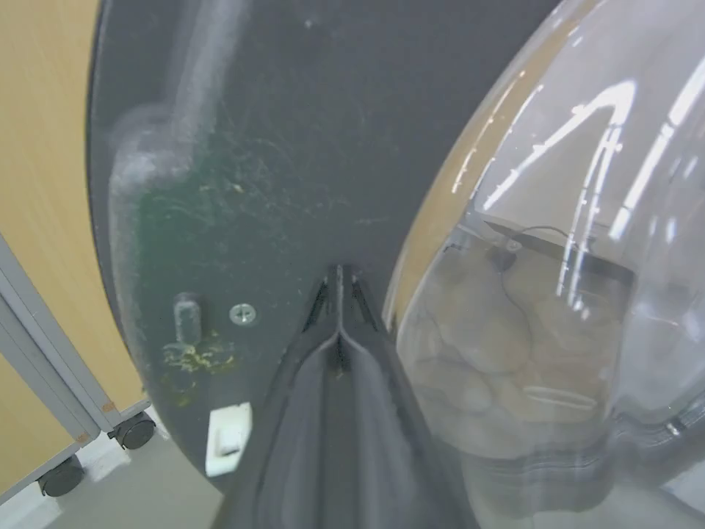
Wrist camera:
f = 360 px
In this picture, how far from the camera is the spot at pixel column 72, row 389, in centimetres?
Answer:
44.2 centimetres.
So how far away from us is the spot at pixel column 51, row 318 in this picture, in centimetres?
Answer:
38.7 centimetres.
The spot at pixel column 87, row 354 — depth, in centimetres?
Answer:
42.9 centimetres.
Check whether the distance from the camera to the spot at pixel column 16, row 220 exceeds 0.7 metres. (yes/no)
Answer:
No.
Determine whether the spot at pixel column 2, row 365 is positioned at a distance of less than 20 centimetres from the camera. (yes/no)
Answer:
No.
